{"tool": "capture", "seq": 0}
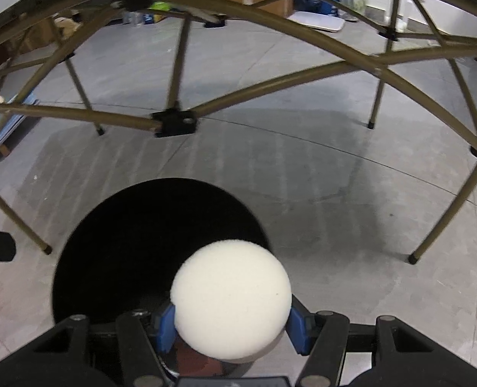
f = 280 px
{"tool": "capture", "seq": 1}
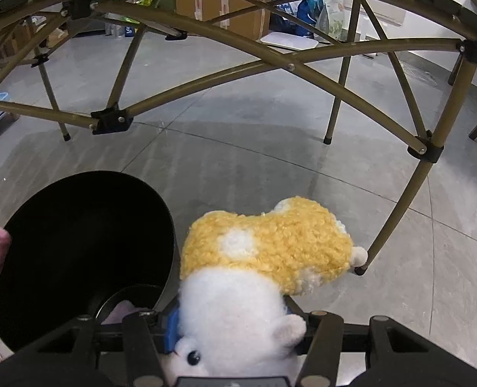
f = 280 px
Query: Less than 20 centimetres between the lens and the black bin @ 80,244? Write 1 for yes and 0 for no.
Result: 0
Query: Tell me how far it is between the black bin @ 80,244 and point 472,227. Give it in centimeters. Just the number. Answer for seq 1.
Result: 95.6
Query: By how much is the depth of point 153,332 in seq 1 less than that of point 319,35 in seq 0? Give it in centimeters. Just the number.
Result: 11.4
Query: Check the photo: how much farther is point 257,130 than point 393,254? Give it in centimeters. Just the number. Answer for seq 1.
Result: 27.7
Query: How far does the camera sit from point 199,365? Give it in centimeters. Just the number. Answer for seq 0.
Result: 37.6
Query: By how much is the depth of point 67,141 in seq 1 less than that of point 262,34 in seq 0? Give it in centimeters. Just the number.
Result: 45.0
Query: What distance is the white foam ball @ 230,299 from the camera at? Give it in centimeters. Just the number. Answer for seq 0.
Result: 10.6
